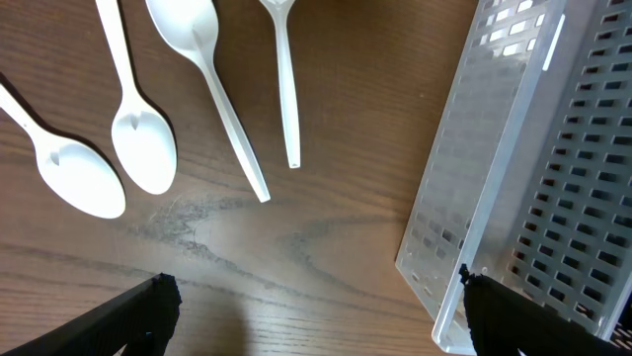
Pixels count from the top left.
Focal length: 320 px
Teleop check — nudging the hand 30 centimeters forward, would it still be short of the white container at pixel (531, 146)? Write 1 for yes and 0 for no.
0

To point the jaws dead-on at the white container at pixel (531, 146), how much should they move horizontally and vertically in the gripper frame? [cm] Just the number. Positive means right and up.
[18.6, -2.5]

